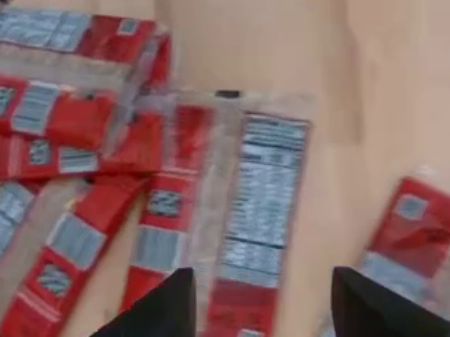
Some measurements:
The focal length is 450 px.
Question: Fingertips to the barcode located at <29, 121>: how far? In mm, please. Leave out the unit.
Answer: 254

